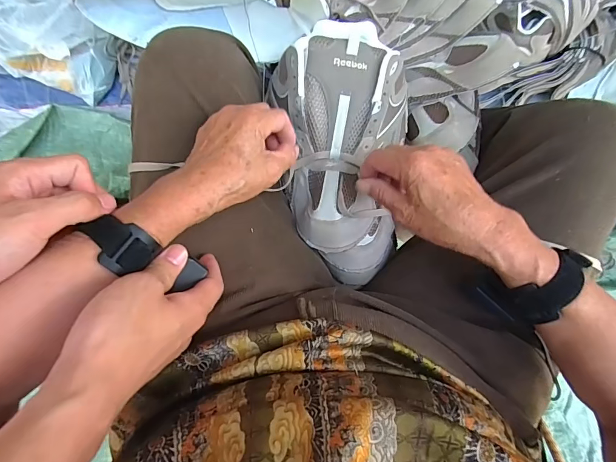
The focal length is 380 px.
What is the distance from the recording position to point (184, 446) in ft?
0.722

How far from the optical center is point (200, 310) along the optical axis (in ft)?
0.899

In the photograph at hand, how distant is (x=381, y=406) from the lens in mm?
221

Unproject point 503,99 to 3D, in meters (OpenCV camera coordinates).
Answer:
(0.385, -0.260, 0.742)

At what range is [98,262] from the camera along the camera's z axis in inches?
10.01

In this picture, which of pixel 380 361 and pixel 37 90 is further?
pixel 37 90

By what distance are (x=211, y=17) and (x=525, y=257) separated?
43.7 cm

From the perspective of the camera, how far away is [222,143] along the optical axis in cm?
30.1

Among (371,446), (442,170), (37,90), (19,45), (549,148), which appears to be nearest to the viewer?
(371,446)

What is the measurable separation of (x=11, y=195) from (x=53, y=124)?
1.989 ft

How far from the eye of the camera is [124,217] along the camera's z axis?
268 millimetres

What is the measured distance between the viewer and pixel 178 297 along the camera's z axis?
0.862 ft

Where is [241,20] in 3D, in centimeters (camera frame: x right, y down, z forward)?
(-8.6, -27.1, 48.6)

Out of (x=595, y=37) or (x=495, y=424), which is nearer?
(x=495, y=424)

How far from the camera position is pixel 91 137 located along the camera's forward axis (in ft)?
2.442

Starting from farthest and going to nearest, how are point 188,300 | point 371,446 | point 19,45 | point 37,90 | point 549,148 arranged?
point 37,90 > point 19,45 > point 549,148 > point 188,300 > point 371,446

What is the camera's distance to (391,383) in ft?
0.905

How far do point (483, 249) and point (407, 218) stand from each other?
2.47 inches

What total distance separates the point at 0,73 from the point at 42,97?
9.2 centimetres

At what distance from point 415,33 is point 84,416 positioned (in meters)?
0.503

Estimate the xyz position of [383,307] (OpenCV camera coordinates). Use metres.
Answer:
(0.075, 0.075, 0.372)

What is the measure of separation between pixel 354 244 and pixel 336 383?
169 millimetres

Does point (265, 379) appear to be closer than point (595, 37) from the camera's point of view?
Yes
